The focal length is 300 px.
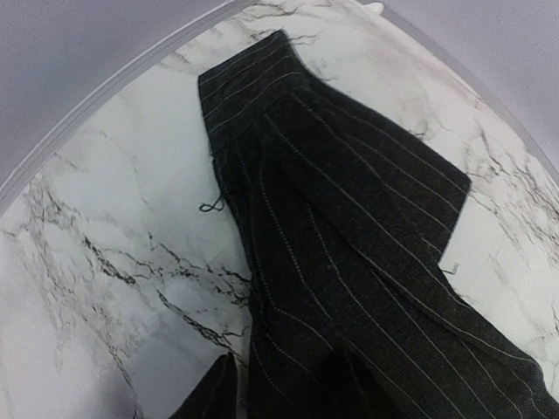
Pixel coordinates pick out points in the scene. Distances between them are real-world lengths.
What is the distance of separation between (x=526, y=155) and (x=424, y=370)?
0.477ft

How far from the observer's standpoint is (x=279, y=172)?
11.6cm

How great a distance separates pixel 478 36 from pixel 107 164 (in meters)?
0.232

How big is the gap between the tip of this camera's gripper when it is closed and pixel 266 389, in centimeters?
1.2

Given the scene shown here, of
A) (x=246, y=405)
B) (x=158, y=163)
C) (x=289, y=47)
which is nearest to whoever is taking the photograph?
(x=246, y=405)

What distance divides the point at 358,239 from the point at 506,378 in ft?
0.348

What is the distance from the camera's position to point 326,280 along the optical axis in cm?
10.6

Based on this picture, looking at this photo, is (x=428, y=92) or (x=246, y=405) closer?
(x=246, y=405)

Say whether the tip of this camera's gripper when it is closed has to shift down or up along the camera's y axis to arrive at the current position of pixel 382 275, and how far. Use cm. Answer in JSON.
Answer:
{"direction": "up", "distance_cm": 3.0}

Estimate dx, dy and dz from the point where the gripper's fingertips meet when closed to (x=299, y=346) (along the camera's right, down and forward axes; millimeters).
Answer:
(4, -6, 5)

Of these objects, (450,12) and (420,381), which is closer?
(420,381)

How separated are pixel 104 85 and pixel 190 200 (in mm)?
86

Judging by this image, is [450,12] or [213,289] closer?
[213,289]

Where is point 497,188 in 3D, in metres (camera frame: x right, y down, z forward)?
(0.115, -0.015, 0.131)

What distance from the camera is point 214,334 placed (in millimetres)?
100

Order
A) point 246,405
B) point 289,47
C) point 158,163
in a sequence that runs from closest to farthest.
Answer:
point 246,405 → point 158,163 → point 289,47

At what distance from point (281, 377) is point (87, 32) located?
0.627ft

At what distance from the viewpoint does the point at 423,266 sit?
0.112 meters

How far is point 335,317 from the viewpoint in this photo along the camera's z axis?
0.102 m

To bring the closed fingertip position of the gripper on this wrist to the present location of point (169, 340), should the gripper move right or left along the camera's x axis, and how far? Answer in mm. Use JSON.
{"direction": "left", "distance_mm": 44}

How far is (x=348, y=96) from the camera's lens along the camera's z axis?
133mm

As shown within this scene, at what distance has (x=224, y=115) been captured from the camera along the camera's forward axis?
122 millimetres

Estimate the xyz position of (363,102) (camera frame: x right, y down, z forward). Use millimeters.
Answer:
(38, -55, 133)

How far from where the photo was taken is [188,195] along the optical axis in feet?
0.371

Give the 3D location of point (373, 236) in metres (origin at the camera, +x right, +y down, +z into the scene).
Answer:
(0.035, 0.008, 0.112)

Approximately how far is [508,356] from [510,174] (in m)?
0.100

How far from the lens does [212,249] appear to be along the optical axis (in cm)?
10.9
